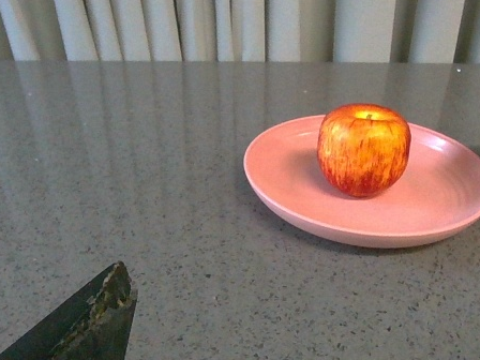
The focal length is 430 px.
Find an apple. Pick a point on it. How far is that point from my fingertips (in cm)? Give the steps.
Where the fingertips would meet: pixel (300, 267), depth ≈ 10.2 cm
Apple: pixel (364, 138), depth ≈ 30.2 cm
Forward = object depth - fingertip depth = 30.2 - 10.2 = 20.0 cm
Right of the fingertips ≈ 6.3 cm
Down from the fingertips ≈ -4.9 cm
Distance = √(forward² + right² + down²) = √(20.0² + 6.3² + (-4.9)²) = 21.5 cm
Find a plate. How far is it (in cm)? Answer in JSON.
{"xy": [446, 190], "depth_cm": 34.8}
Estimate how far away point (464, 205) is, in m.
0.324
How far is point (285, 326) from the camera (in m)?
0.236
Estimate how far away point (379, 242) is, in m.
0.270
